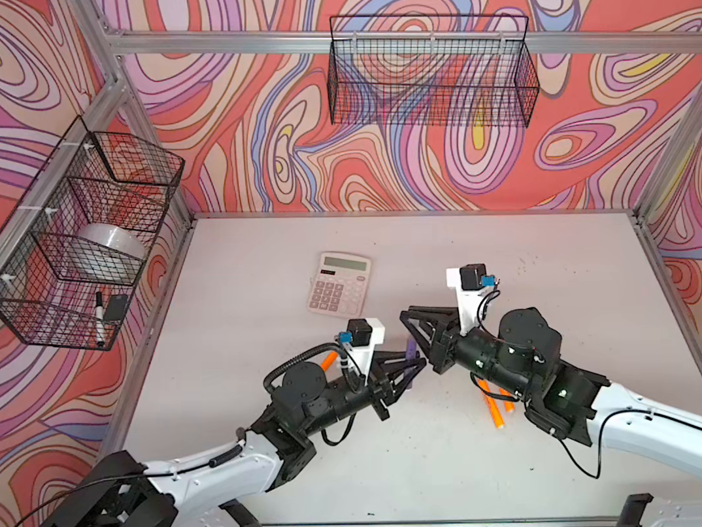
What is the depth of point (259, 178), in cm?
118.8
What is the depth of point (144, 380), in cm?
94.2
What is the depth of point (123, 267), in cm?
74.1
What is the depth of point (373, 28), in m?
0.936
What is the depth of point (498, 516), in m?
0.796
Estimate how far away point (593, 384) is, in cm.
57.4
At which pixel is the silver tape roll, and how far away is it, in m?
(122, 241), 0.746 m
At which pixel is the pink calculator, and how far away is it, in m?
(338, 287), 1.063 m
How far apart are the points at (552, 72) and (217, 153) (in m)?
0.775
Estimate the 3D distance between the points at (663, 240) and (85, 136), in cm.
128.9
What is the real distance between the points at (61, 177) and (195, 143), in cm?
38.7
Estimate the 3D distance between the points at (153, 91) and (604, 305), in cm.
107.8
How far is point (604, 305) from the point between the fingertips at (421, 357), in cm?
53.9
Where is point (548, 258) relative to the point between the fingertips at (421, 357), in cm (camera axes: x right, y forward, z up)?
33.0, 41.1, 15.7
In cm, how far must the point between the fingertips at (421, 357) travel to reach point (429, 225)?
57.8
